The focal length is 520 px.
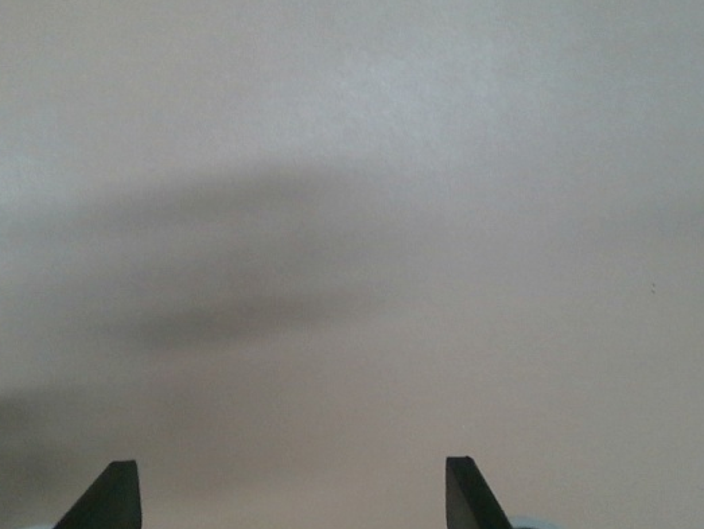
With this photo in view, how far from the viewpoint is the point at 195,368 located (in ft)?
1.572

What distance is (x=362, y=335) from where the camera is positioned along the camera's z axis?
18.92 inches

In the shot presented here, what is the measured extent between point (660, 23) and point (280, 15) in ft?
1.006

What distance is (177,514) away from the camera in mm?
512

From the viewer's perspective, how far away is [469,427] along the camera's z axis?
0.507 m

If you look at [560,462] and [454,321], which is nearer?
[454,321]

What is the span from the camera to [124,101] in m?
0.424

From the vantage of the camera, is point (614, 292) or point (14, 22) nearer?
point (14, 22)

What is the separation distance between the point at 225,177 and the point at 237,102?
0.062 metres

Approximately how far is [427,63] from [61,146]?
1.028 feet

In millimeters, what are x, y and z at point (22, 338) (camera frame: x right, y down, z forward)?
(-306, 69, 464)

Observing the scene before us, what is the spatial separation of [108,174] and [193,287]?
0.395 feet

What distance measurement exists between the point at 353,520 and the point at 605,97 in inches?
18.04

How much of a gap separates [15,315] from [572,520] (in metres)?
0.583

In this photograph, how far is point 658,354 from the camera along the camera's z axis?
1.642 feet

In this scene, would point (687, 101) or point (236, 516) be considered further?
point (236, 516)

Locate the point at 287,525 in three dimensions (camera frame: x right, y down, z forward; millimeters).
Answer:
(-66, 267, 521)

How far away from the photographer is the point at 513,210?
0.462 m

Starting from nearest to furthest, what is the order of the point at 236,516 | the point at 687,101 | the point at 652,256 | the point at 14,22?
the point at 14,22 < the point at 687,101 < the point at 652,256 < the point at 236,516

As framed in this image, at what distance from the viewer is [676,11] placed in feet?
1.420

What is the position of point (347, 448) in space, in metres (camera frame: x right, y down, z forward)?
(-0.004, 0.181, 0.505)

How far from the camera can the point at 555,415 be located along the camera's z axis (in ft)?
1.670

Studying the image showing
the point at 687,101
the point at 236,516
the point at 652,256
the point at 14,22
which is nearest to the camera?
the point at 14,22
